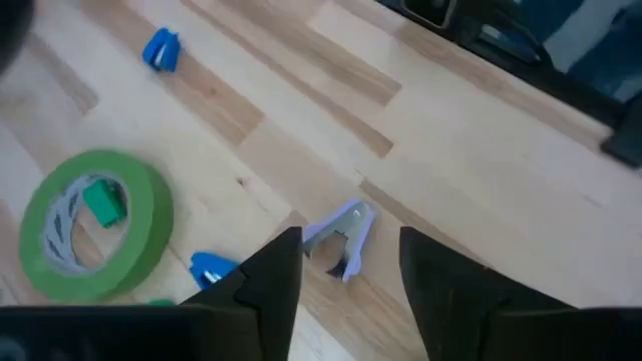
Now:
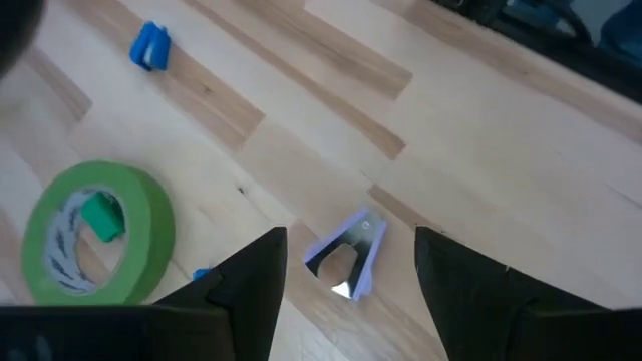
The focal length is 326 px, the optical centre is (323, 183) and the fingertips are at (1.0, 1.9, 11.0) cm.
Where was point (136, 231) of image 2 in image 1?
[138, 218]
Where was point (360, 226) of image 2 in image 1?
[351, 214]
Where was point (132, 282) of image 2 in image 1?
[128, 267]
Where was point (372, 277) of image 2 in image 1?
[360, 261]
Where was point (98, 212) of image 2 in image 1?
[101, 198]
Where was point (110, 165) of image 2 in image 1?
[116, 155]
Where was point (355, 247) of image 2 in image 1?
[345, 233]
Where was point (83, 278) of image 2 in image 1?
[77, 262]
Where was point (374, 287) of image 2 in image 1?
[362, 270]
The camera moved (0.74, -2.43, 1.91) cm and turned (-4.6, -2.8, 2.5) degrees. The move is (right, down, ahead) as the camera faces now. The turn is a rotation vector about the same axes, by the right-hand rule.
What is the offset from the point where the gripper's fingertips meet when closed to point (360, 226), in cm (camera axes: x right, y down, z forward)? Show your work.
Same point in image 1: (351, 214)
Lens distortion: small
Corrected for the turn = (351, 214) rotated by (4.6, 2.8, -2.5) degrees = (368, 186)
Parallax in y = 186 - 226 = -40 px
Pixels from centre = 186 - 183 = 3 px
Depth = (focal length * move down - pixels from centre * move ahead) / parallax = (326 * (-2.43) - 3 * 1.91) / (-40) = (-792.18 - 5.73) / (-40) = -797.91 / (-40) = 19.9 cm
Right of the camera = (x - centre x) * depth / focal length = (360 - 323) * 19.9 / 326 = 2.3 cm
Down from the camera = (y - centre y) * depth / focal length = (226 - 183) * 19.9 / 326 = 2.6 cm
From the fingertips = (right, down, depth) - fingertips = (2.3, 2.6, 19.9) - (1.0, 1.9, 11.0) = (1.3, 0.7, 8.9) cm
If I closed now, would that point be between the fingertips? no
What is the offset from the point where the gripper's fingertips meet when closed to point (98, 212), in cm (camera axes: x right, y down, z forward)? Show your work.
Same point in image 1: (101, 198)
Lens distortion: small
Corrected for the turn = (101, 198) rotated by (4.6, 2.8, -2.5) degrees = (124, 181)
Parallax in y = 181 - 212 = -31 px
Pixels from centre = 181 - 183 = -2 px
Depth = (focal length * move down - pixels from centre * move ahead) / parallax = (326 * (-2.43) - (-2) * 1.91) / (-31) = (-792.18 - (-3.82)) / (-31) = -788.36 / (-31) = 25.4 cm
Right of the camera ≈ -17.7 cm
Down from the camera ≈ 2.2 cm
From the fingertips = (right, down, depth) - fingertips = (-17.7, 2.2, 25.4) - (1.0, 1.9, 11.0) = (-18.7, 0.3, 14.4) cm
If I closed now, would that point be between the fingertips? no
